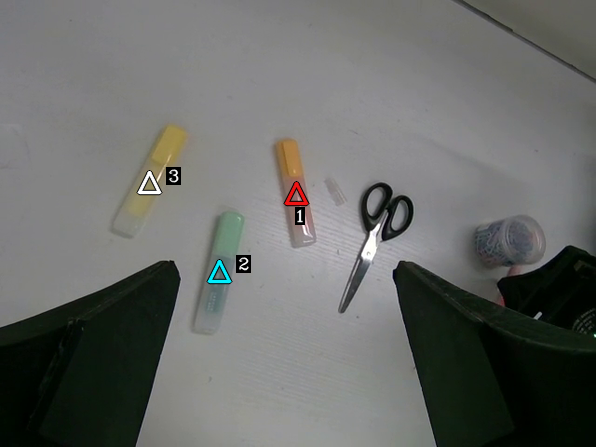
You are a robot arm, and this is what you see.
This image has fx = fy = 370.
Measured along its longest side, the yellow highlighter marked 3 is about 12.1 centimetres.
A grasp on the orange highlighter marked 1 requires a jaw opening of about 2.5 centimetres.
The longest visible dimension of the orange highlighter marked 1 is 11.7 centimetres.
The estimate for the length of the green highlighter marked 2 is 12.0 centimetres.
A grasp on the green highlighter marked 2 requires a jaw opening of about 2.5 centimetres.
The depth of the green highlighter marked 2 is 34.9 centimetres.
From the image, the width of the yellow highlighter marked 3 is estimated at 2.3 centimetres.
